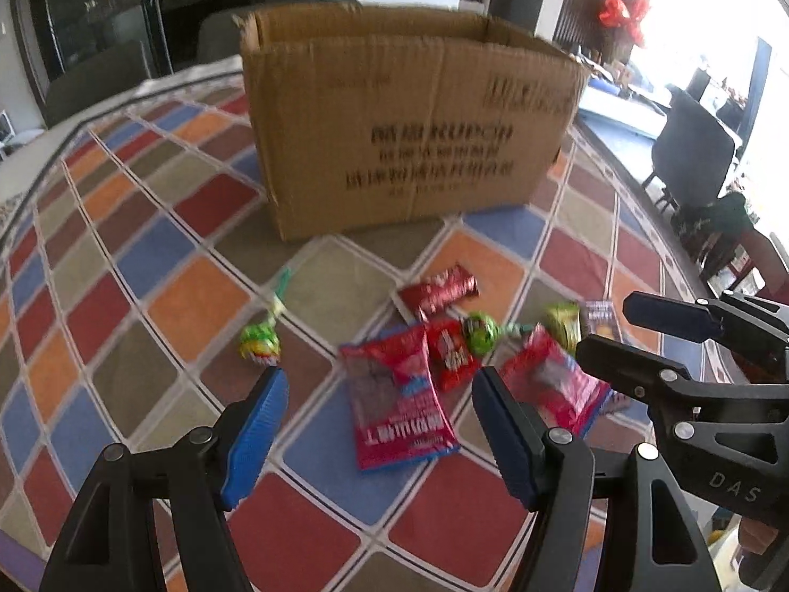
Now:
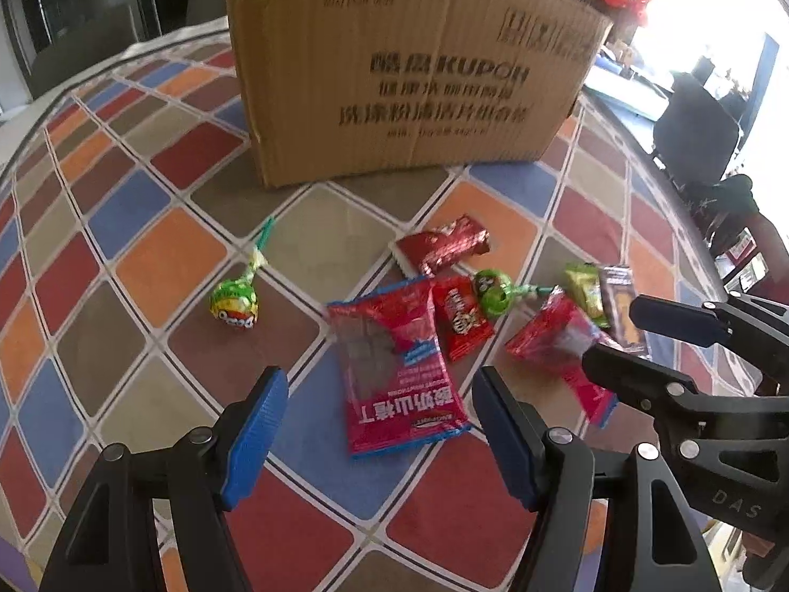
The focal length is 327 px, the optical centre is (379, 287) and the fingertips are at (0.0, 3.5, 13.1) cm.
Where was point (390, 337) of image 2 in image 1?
[391, 373]
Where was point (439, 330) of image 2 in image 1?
[432, 366]
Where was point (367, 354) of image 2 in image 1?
[372, 387]
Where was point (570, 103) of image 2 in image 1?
[554, 151]
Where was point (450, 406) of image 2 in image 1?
[442, 430]
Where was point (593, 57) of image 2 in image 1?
[575, 105]
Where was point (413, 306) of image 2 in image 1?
[410, 347]
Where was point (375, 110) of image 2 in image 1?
[376, 175]
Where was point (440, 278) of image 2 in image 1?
[434, 322]
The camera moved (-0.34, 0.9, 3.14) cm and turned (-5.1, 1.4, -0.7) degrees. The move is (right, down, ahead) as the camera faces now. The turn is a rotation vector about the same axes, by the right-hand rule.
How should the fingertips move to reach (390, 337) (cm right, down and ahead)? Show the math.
Same point in image 1: (391, 373)
Lens distortion: small
Corrected for the turn = (391, 373) rotated by (5.1, -1.4, 0.7) degrees = (382, 343)
Disparity in x = 382 − 390 = -8 px, too small to triangulate
Estimated depth ≈ 15.3 cm
Right of the camera = (x − centre x) × depth ÷ focal length = (390 − 379) × 15.3 ÷ 327 = 0.5 cm
Down from the camera = (y − centre y) × depth ÷ focal length = (337 − 287) × 15.3 ÷ 327 = 2.3 cm
From the fingertips = (right, down, depth) − fingertips = (0.5, 2.3, 15.3) − (0.0, 3.5, 13.1) = (0.5, -1.2, 2.2) cm
Would the fingertips close on that exact spot? no
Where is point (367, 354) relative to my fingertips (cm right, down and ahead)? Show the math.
Same point in image 1: (372, 387)
Lens distortion: small
Corrected for the turn = (372, 387) rotated by (5.1, -1.4, 0.7) degrees = (363, 356)
Disparity in x = 363 − 367 = -4 px, too small to triangulate
Estimated depth ≈ 15.1 cm
Right of the camera = (x − centre x) × depth ÷ focal length = (367 − 379) × 15.1 ÷ 327 = -0.6 cm
Down from the camera = (y − centre y) × depth ÷ focal length = (354 − 287) × 15.1 ÷ 327 = 3.1 cm
From the fingertips = (right, down, depth) − fingertips = (-0.6, 3.1, 15.1) − (0.0, 3.5, 13.1) = (-0.6, -0.4, 2.0) cm
Would the fingertips close on that exact spot? no
